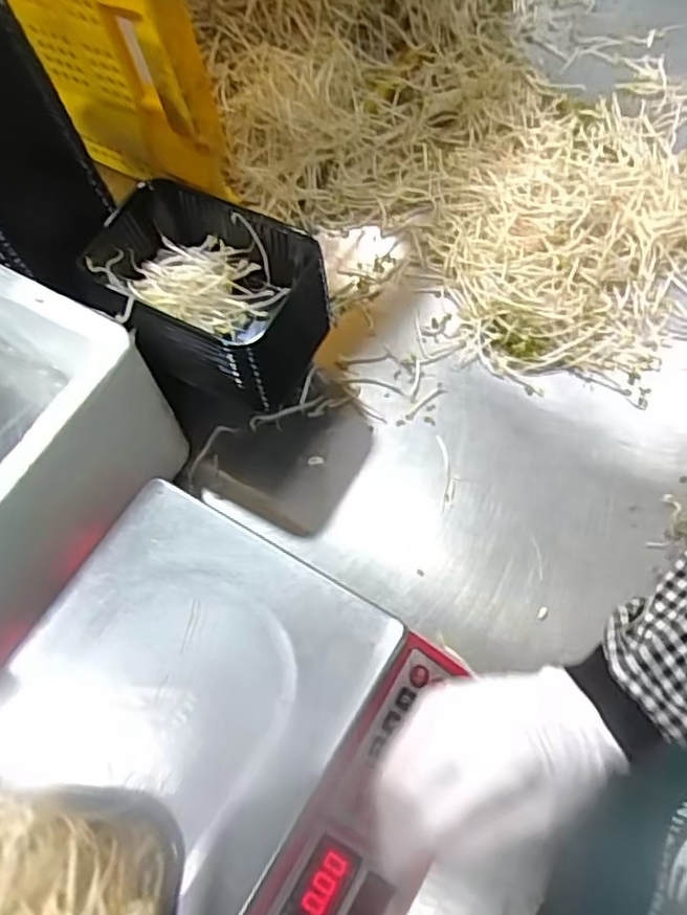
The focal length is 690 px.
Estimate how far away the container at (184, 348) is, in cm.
62.3
